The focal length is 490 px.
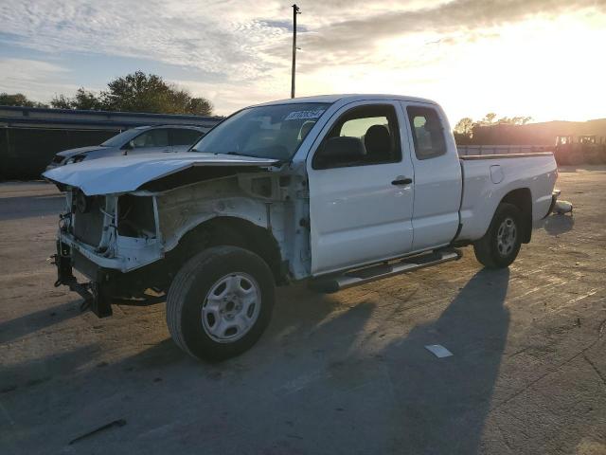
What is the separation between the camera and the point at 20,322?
4344 mm

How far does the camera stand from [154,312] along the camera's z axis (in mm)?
4691

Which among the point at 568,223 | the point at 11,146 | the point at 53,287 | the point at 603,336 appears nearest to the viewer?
the point at 603,336

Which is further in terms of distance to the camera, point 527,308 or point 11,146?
point 11,146

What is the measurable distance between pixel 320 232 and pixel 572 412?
2.15 meters

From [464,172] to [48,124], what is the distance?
70.0 feet

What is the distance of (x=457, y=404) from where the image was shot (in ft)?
10.2

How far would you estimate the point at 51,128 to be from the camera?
2083cm

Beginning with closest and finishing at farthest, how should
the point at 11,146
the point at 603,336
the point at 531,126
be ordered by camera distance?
1. the point at 603,336
2. the point at 11,146
3. the point at 531,126

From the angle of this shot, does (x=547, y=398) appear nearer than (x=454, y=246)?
Yes

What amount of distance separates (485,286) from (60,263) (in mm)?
4365

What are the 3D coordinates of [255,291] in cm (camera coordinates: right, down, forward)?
(-37, 49, 379)

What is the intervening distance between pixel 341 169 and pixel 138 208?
1688mm

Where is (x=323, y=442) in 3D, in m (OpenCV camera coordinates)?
(0.11, 1.18, 2.72)

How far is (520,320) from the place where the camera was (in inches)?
178

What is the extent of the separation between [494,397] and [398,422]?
73cm

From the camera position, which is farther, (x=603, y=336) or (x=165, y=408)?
(x=603, y=336)

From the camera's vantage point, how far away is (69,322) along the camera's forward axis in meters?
4.37

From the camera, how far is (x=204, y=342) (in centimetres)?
350

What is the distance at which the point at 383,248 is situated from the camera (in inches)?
183

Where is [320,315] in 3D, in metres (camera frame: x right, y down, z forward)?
(0.17, 0.83, 4.69)

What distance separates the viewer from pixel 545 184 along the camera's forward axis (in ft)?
21.7

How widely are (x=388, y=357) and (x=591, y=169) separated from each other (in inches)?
1293
